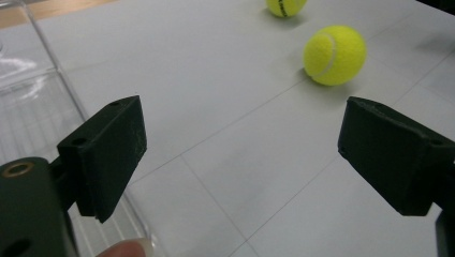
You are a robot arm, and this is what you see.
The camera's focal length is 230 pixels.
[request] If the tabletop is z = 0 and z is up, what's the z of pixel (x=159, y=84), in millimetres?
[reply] 0
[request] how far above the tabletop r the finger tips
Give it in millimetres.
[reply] 106
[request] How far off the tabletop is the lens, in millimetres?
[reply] 189
